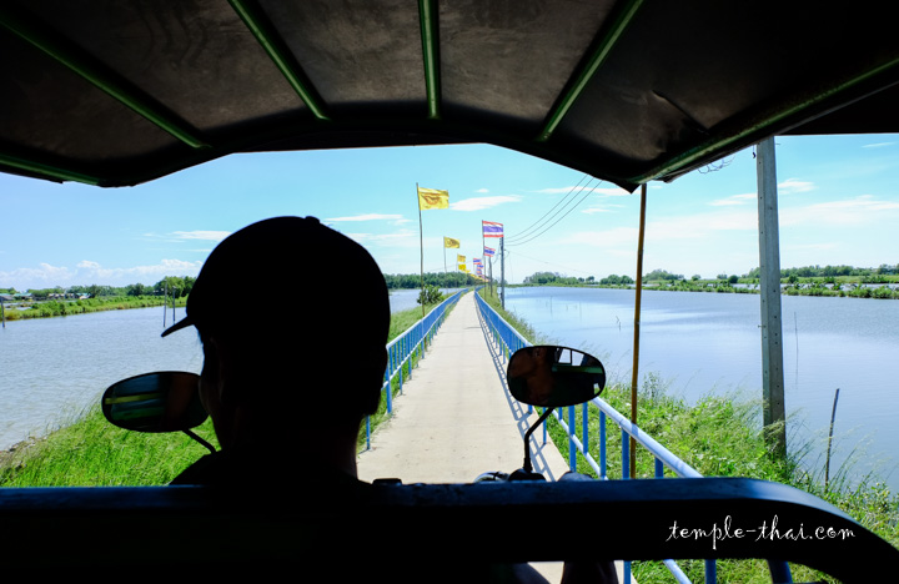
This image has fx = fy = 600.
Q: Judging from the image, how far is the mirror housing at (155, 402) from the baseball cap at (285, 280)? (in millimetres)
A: 354 mm
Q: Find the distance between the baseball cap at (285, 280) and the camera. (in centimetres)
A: 58.7 cm
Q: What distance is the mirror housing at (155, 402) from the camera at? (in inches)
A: 31.6 in
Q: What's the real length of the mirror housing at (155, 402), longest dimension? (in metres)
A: 0.132 m
